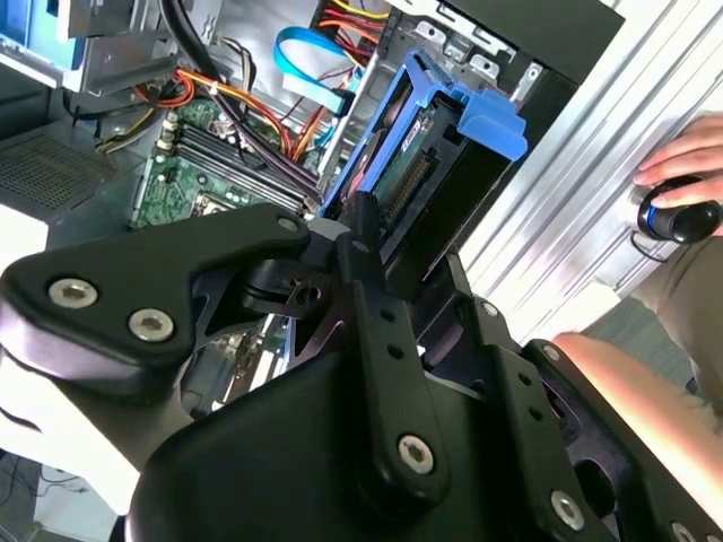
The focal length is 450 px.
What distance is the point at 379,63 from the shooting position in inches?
10.03

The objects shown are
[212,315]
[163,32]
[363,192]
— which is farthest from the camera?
[163,32]

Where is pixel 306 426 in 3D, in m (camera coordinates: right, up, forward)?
(-0.008, -0.025, 0.070)

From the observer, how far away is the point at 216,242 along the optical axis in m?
0.09

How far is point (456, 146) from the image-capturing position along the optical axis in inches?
4.96

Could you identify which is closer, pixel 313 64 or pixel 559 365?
pixel 559 365

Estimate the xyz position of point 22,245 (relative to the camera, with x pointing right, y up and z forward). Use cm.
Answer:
(-24.9, 1.7, 32.6)

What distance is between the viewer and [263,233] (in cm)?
10.5

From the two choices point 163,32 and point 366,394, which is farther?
point 163,32

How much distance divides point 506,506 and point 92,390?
0.07 m

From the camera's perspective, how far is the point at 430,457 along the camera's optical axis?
0.221ft

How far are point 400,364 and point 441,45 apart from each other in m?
0.21

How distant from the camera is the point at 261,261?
0.343 feet

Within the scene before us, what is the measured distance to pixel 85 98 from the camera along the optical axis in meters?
0.41

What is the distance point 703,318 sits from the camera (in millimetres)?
563

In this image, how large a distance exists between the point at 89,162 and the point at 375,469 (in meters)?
0.43

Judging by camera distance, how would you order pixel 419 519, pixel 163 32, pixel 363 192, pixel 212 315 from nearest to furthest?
pixel 419 519
pixel 212 315
pixel 363 192
pixel 163 32

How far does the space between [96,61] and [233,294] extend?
24.5 centimetres

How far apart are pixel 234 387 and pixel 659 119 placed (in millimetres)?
486

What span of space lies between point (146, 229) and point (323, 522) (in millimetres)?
62

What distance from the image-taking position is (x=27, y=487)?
2.05 meters

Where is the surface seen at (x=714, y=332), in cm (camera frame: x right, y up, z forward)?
(42.9, -7.8, 53.6)

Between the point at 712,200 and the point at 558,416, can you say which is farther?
the point at 712,200
